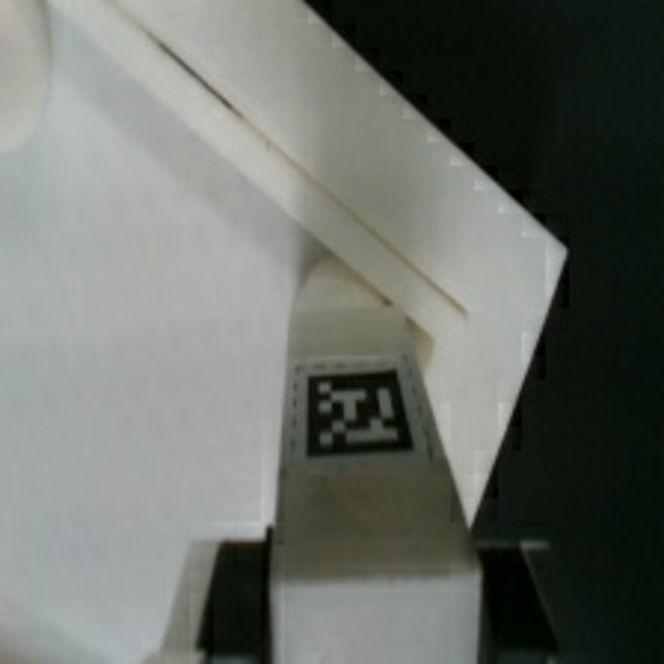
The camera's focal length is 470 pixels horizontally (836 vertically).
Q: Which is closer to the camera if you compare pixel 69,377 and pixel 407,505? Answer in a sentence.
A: Between pixel 69,377 and pixel 407,505, the one that comes first in depth is pixel 407,505.
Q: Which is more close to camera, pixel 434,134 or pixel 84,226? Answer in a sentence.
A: Looking at pixel 434,134 and pixel 84,226, what sits nearer the lens is pixel 434,134.
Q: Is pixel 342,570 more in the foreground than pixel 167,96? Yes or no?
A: yes
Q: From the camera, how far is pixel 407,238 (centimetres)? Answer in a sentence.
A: From where the picture was taken, pixel 407,238 is about 12.7 cm away.
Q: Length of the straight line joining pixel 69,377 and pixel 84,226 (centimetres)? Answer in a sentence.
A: The distance from pixel 69,377 to pixel 84,226 is 3.0 cm.
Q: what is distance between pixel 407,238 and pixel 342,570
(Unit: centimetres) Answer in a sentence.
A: Between pixel 407,238 and pixel 342,570, the distance is 7.2 cm.
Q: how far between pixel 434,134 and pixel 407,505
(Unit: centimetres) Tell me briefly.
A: Straight-line distance, pixel 434,134 to pixel 407,505: 6.8 cm.
